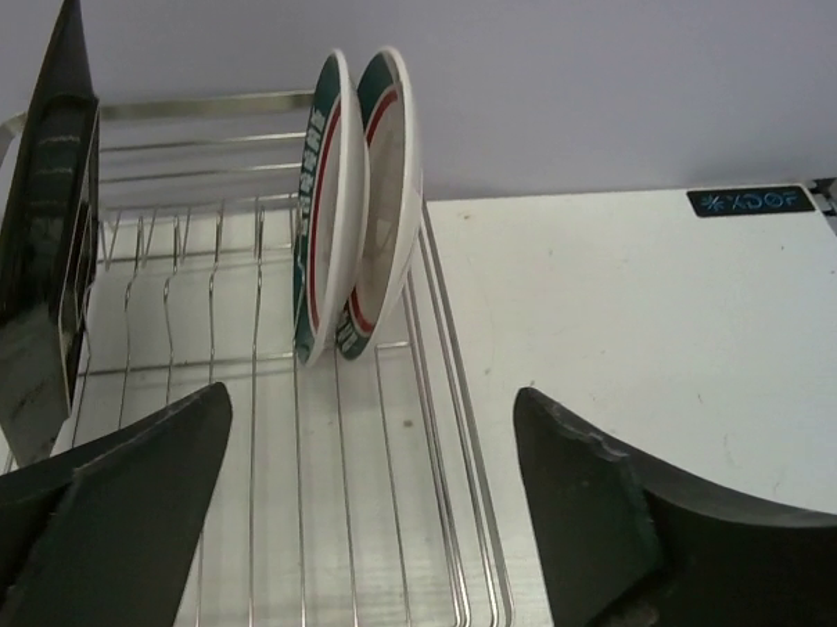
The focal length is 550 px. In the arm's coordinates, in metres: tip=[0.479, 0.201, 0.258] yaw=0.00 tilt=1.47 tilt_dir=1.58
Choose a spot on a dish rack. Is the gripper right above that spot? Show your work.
Dish rack: at (348, 547)
Going straight down, the gripper lands at: (405, 568)
Offset right in the picture ≈ -0.037 m
Offset up in the picture ≈ 0.013 m
Picture right, in the arm's axes = (cos(yaw), sin(yaw)) = (cos(0.00), sin(0.00)) = (1.000, 0.000)
Picture up, in the arm's axes = (-sin(yaw), cos(yaw)) = (0.000, 1.000)
Move = offset right · picture right + offset up · picture up = -0.037 · (1.000, 0.000) + 0.013 · (0.000, 1.000) = (-0.037, 0.013) m
New position = tip + move = (0.479, 0.201) + (-0.037, 0.013) = (0.442, 0.214) m
Length of the move = √((-0.037)² + 0.013²) = 0.039 m
Lined up (within 0.02 m)? 0.039 ≥ 0.02, so no
